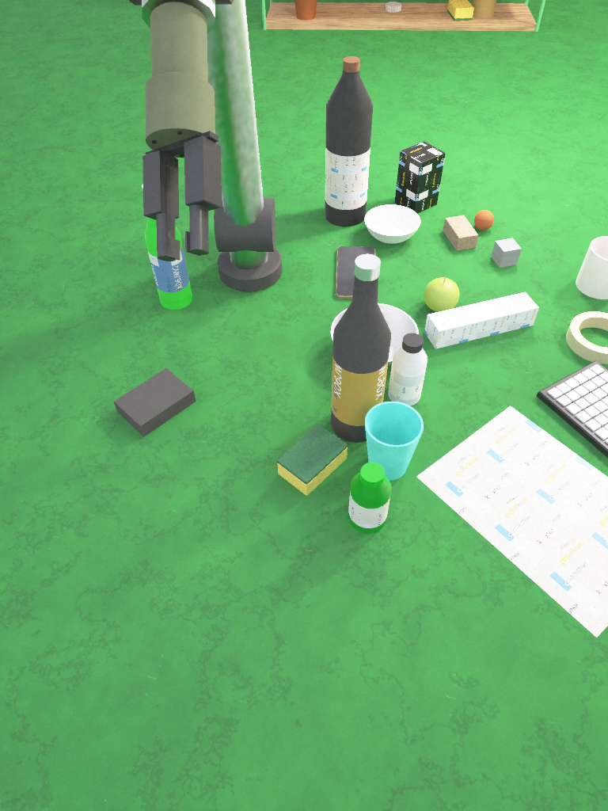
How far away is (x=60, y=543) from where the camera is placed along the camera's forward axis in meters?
0.821

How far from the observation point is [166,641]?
733 mm

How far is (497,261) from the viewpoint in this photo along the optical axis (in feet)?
3.925

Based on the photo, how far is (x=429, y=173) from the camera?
126.3 centimetres

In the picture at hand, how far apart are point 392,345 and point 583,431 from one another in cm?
33.1

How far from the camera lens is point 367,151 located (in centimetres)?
119.0

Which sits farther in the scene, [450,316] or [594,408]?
[450,316]

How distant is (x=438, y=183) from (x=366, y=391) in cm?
67.7

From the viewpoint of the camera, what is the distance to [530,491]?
86.2cm

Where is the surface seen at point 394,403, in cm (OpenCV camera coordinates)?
(12.5, -0.3, 84.7)

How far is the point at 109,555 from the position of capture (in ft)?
2.651

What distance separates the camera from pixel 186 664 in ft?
2.348

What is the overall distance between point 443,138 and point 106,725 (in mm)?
1457

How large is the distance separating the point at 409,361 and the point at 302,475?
0.232 m

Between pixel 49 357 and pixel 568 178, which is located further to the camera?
pixel 568 178

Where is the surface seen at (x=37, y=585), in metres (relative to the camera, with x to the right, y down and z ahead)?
(-0.340, 0.230, 0.782)

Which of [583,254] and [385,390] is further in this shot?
[583,254]
